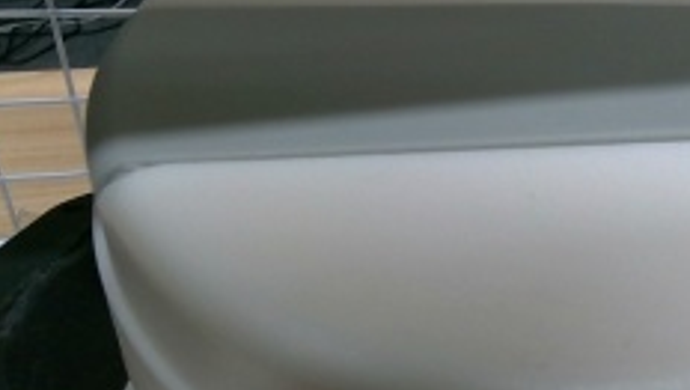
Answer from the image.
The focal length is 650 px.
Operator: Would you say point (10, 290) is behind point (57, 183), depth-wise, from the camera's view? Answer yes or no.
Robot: No.
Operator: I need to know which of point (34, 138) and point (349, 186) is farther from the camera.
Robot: Probably point (34, 138).
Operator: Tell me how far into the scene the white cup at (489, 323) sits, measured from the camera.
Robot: Somewhere near 1.9 inches.
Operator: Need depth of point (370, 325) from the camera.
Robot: Point (370, 325) sits about 1.9 inches away.
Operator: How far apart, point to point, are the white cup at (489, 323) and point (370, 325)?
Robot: My estimate is 0.4 inches.
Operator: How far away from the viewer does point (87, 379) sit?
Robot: The depth is 3.0 inches.
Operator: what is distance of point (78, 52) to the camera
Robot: Maybe 63.4 inches.
